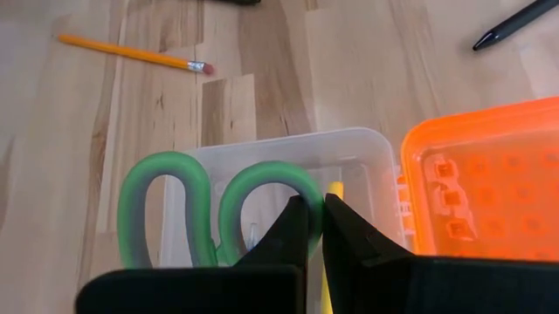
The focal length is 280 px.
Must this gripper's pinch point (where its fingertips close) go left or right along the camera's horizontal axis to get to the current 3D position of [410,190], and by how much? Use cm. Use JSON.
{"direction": "right", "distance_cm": 5.9}

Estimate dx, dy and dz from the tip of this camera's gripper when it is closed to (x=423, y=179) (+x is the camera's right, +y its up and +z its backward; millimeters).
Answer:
(70, 6, -55)

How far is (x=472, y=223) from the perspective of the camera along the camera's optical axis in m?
0.153

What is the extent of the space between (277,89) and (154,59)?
0.386 feet

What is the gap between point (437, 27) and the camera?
7.74 inches

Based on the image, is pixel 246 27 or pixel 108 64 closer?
pixel 246 27

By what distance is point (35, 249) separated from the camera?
22.1 cm

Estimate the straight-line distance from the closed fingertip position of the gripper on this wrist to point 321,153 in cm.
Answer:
8.2

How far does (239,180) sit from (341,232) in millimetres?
41

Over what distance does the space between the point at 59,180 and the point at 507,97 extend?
0.338 meters

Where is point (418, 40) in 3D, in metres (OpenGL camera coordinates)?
(0.094, 0.082, -0.197)

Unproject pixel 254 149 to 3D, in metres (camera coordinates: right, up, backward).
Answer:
(-0.021, 0.005, -0.194)

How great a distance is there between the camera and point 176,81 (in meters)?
0.235

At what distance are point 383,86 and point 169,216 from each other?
175 millimetres

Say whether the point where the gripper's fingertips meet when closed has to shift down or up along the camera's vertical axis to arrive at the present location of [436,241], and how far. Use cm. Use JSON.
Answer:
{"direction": "down", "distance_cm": 2.8}

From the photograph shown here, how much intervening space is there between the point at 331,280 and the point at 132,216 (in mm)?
68

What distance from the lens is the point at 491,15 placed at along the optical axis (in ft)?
0.623

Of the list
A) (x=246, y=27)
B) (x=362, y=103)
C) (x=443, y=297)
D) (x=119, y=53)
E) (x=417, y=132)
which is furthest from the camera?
(x=119, y=53)

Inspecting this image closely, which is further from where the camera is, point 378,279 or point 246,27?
point 246,27

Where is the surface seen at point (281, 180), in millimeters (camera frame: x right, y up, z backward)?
(-1, -8, -98)

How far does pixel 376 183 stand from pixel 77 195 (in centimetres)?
23.1

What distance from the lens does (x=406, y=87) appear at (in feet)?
0.622

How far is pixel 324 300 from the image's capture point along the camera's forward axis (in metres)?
0.153

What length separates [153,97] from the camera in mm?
237

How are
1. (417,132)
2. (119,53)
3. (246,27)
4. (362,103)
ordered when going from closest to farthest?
(417,132)
(362,103)
(246,27)
(119,53)

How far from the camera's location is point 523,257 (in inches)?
5.68

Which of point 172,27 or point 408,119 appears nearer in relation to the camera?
point 408,119
